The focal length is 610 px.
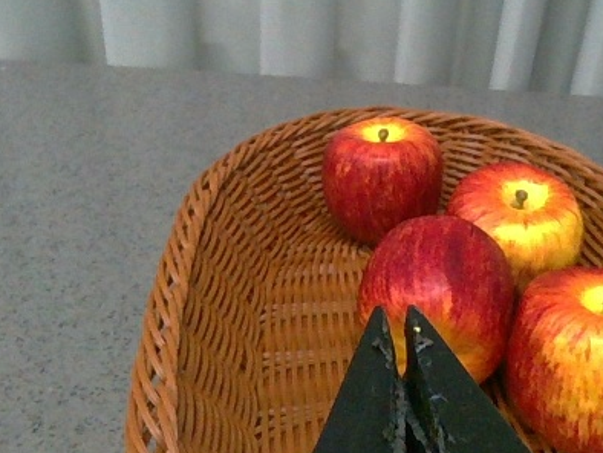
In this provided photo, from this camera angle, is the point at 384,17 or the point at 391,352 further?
the point at 384,17

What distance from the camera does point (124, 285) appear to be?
0.357 m

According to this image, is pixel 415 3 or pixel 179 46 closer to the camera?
pixel 415 3

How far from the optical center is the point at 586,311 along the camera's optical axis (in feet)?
0.733

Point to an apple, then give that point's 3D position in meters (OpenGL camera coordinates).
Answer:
(443, 277), at (0.056, -0.020, -0.243)

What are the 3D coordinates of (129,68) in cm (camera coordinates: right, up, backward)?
(-18.3, 16.9, -64.8)

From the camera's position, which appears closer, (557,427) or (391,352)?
(391,352)

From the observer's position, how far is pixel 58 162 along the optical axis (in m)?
0.475

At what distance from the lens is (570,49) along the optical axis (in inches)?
24.09

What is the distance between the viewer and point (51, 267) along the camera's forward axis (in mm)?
371

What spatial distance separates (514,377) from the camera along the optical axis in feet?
0.797

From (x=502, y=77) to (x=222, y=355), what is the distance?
472mm

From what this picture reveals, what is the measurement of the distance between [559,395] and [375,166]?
147mm

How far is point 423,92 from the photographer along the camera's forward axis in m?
0.610

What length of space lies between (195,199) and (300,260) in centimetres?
7.6

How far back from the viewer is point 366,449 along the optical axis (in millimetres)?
68

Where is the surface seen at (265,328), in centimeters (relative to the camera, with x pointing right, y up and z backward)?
(-1.8, -5.1, -31.1)
